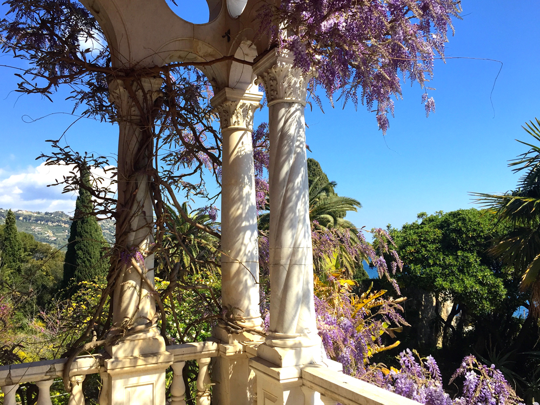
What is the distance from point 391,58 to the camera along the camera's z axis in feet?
9.30

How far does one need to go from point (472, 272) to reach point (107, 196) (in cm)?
1735

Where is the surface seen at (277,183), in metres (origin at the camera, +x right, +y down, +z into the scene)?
(0.06, -0.15, 3.23)

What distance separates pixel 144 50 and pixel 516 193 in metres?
11.4

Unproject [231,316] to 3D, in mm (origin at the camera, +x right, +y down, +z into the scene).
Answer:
(-379, 1105, 3920)

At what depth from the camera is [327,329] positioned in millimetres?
4734

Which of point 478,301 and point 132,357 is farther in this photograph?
point 478,301

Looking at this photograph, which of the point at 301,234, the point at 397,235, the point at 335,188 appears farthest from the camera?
the point at 335,188

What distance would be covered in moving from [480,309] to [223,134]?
16.3m

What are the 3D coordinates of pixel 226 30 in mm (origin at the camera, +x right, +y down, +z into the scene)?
(-456, -1789, 4192)

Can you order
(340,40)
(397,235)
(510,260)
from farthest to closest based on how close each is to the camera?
(397,235)
(510,260)
(340,40)

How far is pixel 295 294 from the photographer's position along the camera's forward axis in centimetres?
308

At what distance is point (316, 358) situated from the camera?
3.09 metres

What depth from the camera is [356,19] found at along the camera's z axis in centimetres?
260

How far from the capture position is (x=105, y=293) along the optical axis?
3421mm

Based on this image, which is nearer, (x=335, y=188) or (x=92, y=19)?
(x=92, y=19)

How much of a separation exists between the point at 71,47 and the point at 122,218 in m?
1.57

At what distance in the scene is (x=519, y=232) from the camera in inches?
450

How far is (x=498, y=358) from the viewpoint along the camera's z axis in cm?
1425

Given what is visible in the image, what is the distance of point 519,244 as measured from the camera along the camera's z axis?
11.0 metres

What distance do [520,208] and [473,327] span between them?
34.6 feet

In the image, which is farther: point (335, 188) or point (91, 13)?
point (335, 188)

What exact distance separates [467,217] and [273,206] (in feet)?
59.3
